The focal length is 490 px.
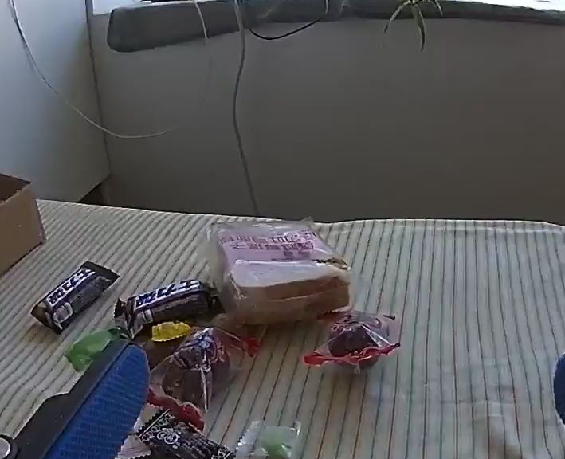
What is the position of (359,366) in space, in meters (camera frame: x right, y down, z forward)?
(0.048, 0.088, 0.306)

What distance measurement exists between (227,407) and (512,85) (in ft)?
2.098

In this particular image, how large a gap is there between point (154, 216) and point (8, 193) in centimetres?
17.3

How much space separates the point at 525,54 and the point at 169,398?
68.1cm

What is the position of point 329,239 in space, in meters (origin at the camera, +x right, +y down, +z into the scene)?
(0.043, 0.009, 0.445)

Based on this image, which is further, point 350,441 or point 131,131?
point 131,131

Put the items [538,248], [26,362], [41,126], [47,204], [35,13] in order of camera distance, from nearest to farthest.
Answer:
[26,362], [538,248], [47,204], [35,13], [41,126]

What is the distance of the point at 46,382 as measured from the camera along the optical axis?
30.6cm

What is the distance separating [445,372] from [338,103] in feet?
1.789

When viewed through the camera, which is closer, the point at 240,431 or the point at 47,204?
the point at 240,431

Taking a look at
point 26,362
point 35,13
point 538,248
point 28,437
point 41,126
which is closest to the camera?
point 28,437

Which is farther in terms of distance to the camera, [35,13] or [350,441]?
[35,13]

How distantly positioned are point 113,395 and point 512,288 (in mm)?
340

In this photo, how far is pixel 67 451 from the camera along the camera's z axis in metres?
0.073

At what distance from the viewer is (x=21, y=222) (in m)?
0.439

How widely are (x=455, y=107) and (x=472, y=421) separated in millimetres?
571

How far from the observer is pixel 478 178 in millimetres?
757

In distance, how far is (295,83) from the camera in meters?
0.754

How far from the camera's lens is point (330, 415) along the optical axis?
0.276 meters

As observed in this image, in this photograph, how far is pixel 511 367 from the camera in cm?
28.5

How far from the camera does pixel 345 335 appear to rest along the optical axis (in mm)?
283

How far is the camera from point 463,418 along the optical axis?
0.259 m

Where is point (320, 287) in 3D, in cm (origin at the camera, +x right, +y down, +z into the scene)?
(2.6, 3.9, 33.1)
